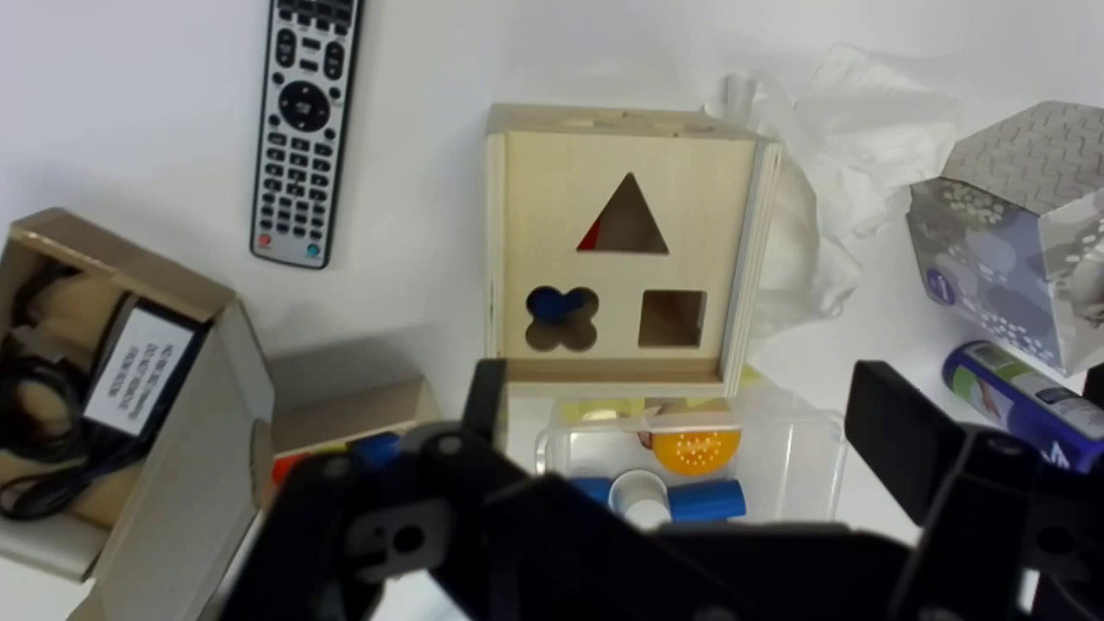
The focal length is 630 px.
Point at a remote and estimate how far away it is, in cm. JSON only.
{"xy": [278, 235], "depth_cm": 41.2}
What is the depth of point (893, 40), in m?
0.418
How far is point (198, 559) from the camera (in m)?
0.328
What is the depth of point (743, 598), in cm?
7.4
